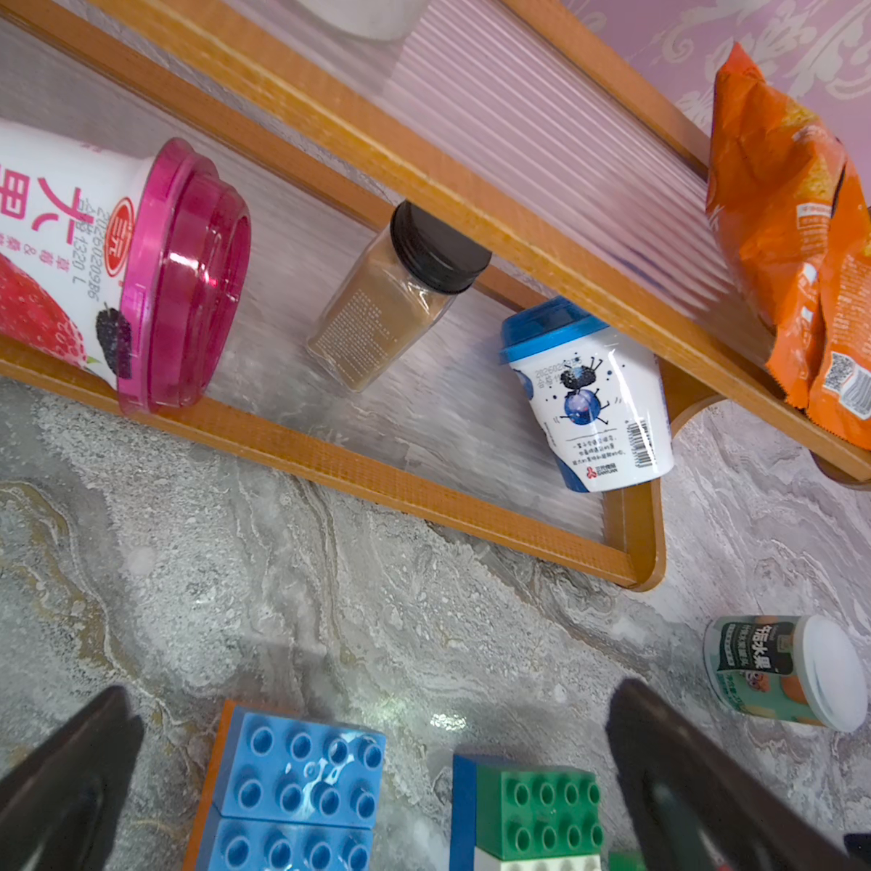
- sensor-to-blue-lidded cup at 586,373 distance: 28.7 centimeters
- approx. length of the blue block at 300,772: 6.5 centimeters
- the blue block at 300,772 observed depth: 19.0 centimeters
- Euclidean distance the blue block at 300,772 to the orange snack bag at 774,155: 30.4 centimeters
